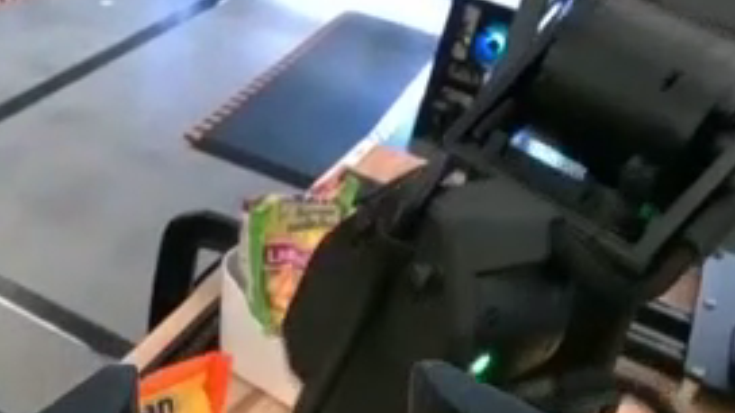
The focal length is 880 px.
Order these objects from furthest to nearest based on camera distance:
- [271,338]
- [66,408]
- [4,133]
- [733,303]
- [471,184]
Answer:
[4,133], [733,303], [271,338], [471,184], [66,408]

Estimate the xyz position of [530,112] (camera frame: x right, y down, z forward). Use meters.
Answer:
(0.052, -0.031, 0.312)

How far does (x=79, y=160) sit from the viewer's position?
229.7 centimetres

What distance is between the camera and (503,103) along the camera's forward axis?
31.5 centimetres

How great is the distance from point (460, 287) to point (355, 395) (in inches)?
2.01

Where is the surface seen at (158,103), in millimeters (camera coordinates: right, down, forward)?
(-655, -322, 2682)

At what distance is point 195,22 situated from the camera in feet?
10.837

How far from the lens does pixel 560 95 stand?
0.304 meters

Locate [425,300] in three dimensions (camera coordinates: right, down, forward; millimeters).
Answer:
(15, 27, 254)

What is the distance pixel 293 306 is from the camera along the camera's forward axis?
28.2 centimetres

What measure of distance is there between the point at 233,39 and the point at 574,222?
3.087m

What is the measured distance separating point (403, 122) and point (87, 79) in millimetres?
1034

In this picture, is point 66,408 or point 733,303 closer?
point 66,408

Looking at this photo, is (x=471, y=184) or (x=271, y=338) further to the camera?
(x=271, y=338)

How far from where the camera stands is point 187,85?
2840 mm

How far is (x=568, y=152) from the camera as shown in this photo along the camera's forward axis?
0.305m

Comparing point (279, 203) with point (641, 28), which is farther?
point (279, 203)

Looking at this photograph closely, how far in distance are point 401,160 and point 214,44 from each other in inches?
93.81

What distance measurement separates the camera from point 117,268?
1944 mm

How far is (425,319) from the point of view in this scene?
25.4 cm

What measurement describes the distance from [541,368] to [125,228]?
1.903 m

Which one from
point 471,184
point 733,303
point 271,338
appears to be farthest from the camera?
point 733,303

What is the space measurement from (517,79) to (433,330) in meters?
0.102
